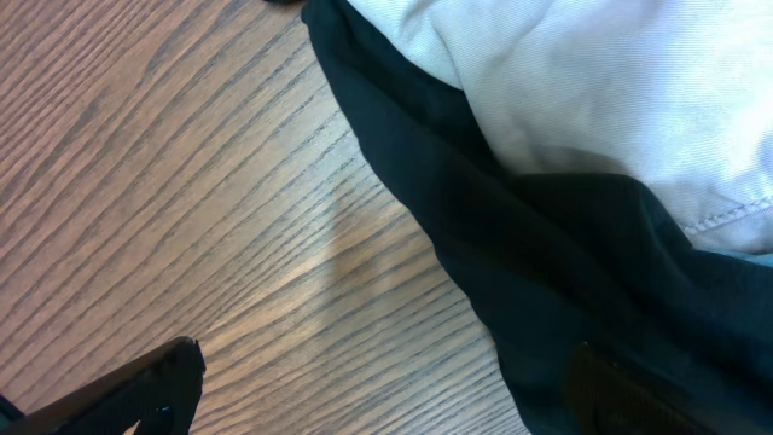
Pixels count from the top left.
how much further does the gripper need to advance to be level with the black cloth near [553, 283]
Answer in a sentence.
The approach-axis offset between the TCP and the black cloth is 2.9 centimetres.
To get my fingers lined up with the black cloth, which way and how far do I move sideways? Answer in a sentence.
The side offset from the fingertips to the black cloth works out to 5.2 centimetres to the right.
